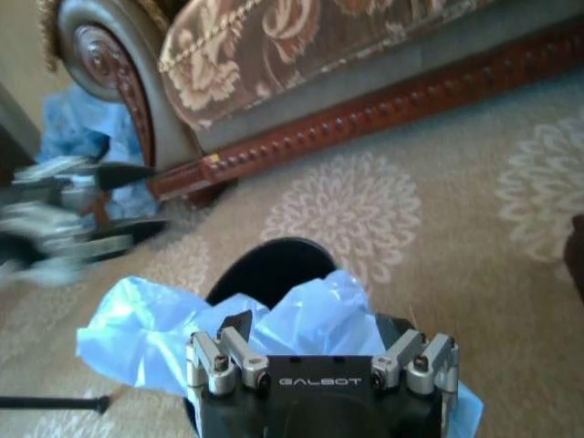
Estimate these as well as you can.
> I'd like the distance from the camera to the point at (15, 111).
Its depth is about 186.4 cm.
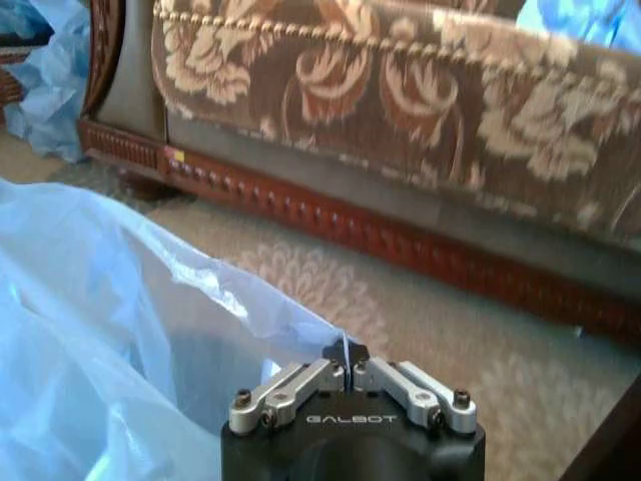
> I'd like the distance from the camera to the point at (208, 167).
Its depth is about 81.1 cm.
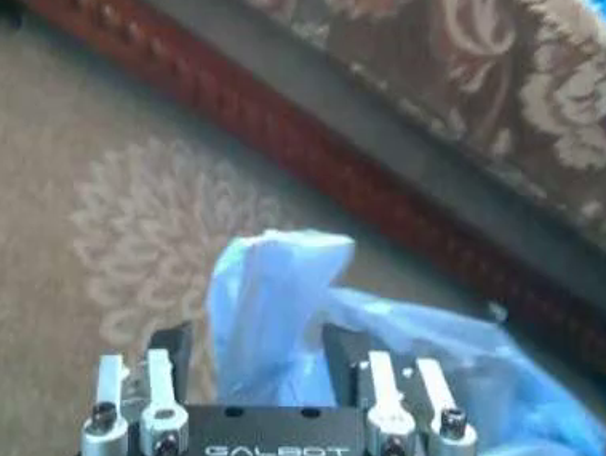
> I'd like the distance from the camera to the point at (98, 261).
Its depth is about 62.8 cm.
